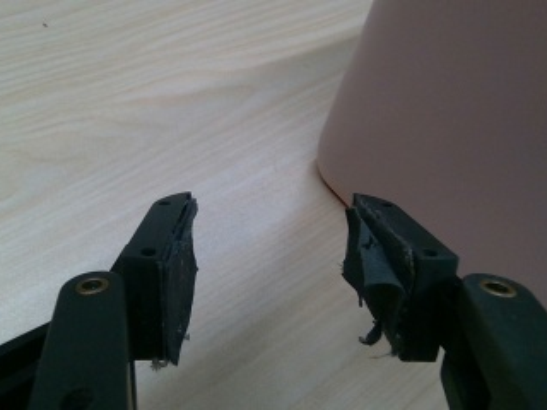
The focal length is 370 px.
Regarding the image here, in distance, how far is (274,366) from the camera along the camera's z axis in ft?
0.421

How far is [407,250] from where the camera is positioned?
0.079 m

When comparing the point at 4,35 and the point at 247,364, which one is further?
the point at 4,35

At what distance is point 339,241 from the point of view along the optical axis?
0.160 m

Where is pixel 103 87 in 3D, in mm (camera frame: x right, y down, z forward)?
(-87, -60, 182)

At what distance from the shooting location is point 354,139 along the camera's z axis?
144mm

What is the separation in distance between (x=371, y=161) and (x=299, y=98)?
77 millimetres

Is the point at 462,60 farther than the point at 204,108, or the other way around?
the point at 204,108

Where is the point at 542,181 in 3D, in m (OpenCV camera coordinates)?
(0.068, -0.006, 0.100)

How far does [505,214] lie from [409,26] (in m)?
0.060

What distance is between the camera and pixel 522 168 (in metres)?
0.102

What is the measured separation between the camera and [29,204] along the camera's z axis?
14.2 centimetres

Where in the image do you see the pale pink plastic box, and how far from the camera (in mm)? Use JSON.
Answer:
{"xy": [479, 128], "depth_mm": 106}

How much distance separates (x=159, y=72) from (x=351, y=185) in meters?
0.119

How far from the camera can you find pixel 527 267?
11.6 cm

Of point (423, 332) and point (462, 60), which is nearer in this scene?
point (423, 332)

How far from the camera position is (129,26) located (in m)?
0.212

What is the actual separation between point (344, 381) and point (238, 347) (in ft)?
0.126
